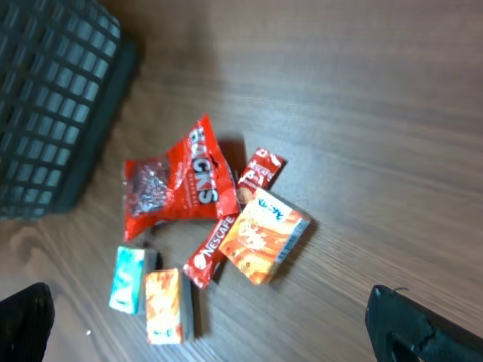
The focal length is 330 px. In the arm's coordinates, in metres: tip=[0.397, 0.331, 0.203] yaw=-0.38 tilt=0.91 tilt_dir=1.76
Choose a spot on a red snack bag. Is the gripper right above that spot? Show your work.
Red snack bag: at (180, 187)
Where the gripper would land: (361, 287)
Gap right in the picture: about -0.163 m
Gap up in the picture: about 0.101 m
Picture right, in the arm's axes = (cos(yaw), sin(yaw)) = (cos(-0.38), sin(-0.38)) = (0.929, -0.371)
Picture up, in the arm's axes = (-sin(yaw), cos(yaw)) = (0.371, 0.929)
Move = gap right * picture right + gap up * picture up = -0.163 * (0.929, -0.371) + 0.101 * (0.371, 0.929) = (-0.114, 0.154) m
New position = tip + move = (0.397, 0.331) + (-0.114, 0.154) = (0.283, 0.485) m
Length of the move = sqrt((-0.114)^2 + 0.154^2) = 0.192 m
Lined up (within 0.02 m)? 0.192 >= 0.02, so no
